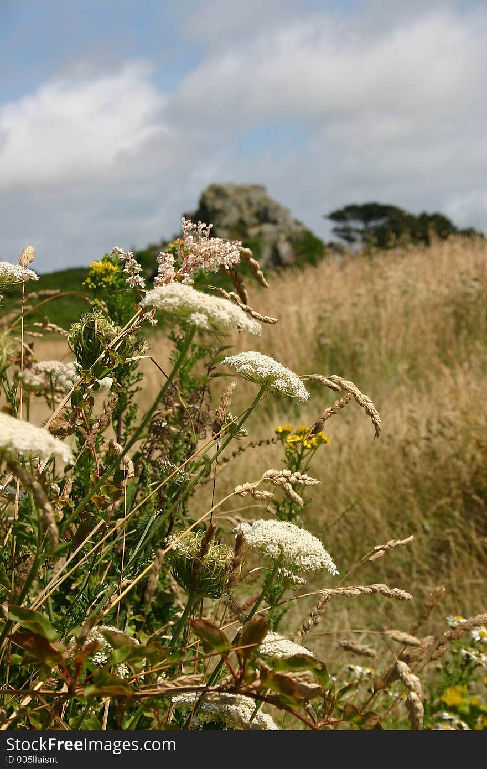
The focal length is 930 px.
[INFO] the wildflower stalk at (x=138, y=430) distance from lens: 63 cm
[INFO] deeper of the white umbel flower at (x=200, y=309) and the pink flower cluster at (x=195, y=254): The pink flower cluster
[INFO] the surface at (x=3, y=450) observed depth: 52 cm
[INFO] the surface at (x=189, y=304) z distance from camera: 60 cm
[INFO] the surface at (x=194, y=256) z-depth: 72 cm
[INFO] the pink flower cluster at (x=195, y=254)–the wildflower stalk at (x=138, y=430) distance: 16 cm
